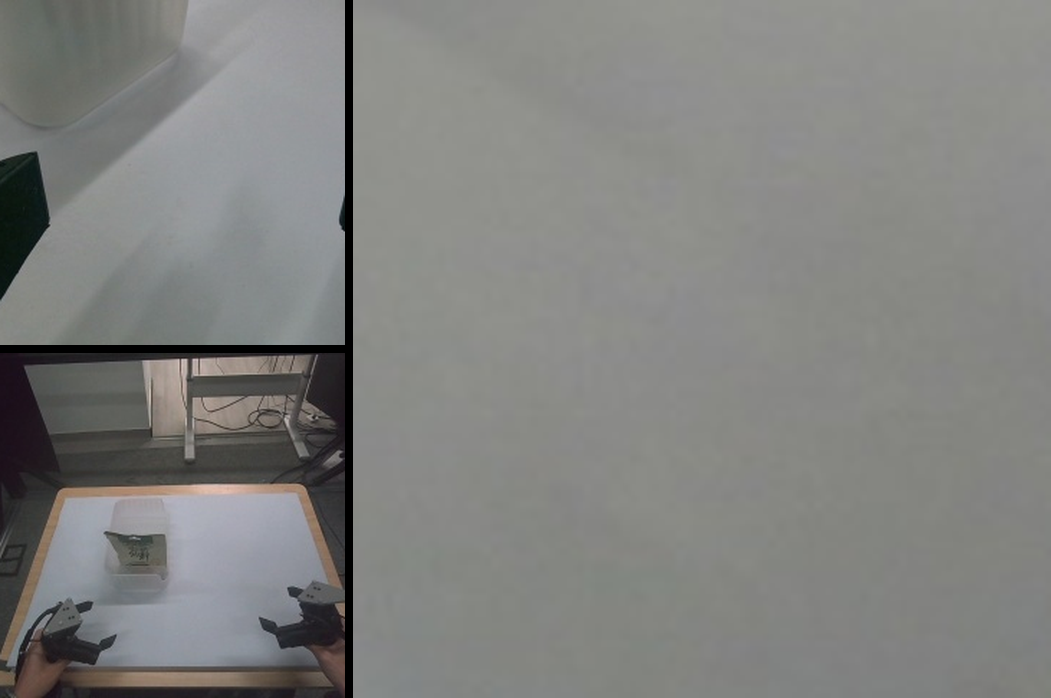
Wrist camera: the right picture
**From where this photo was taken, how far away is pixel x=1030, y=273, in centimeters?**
23.6 cm.

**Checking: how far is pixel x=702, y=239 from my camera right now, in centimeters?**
24.5 cm.

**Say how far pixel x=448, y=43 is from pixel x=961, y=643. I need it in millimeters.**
174 mm.

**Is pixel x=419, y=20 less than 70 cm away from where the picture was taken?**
Yes.

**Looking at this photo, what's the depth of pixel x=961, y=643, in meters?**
0.194 m.

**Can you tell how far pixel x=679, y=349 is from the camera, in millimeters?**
230 mm.

